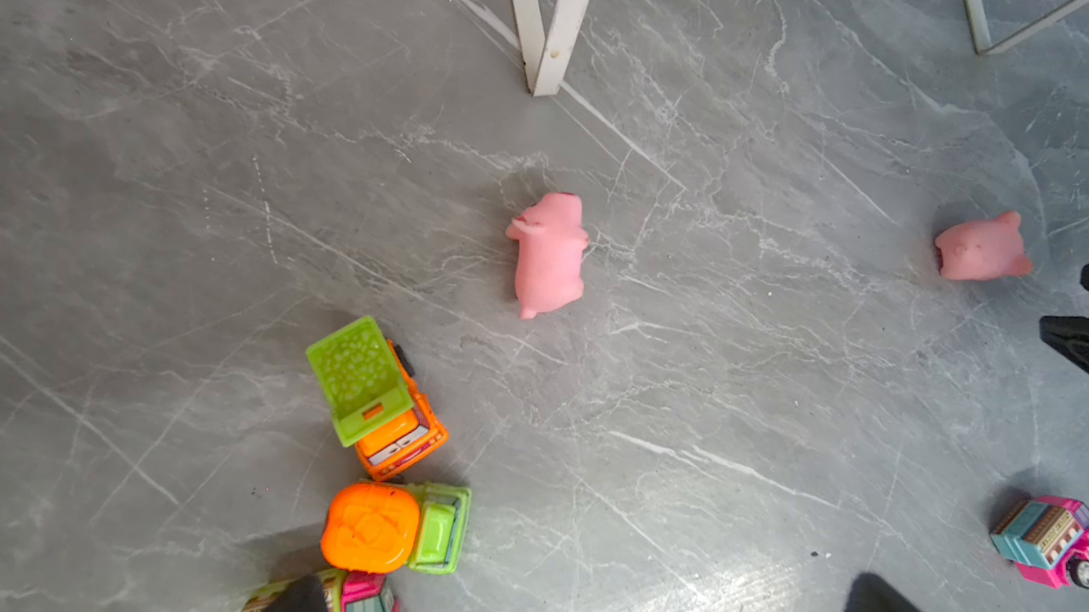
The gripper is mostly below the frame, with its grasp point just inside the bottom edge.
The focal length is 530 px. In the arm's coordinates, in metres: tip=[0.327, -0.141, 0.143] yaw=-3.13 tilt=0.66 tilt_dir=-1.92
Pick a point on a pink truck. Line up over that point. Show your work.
Pink truck: at (1050, 534)
Where the gripper would land: (501, 484)
Offset right in the image: about 0.271 m
Offset up in the image: about -0.032 m
Image right, in the arm's axes = (cos(yaw), sin(yaw)) = (cos(-3.13), sin(-3.13)) = (-1.000, -0.012)
Image up, in the arm's axes = (-sin(yaw), cos(yaw)) = (0.012, -1.000)
Move = offset right * image right + offset up * image up = 0.271 * (-1.000, -0.012) + (-0.032) * (0.012, -1.000) = (-0.271, 0.029) m
New position = tip + move = (0.327, -0.141) + (-0.271, 0.029) = (0.056, -0.112) m
Distance to move = sqrt((-0.271)^2 + 0.029^2) = 0.273 m
Lined up already (within 0.02 m)? 0.273 >= 0.02, so no
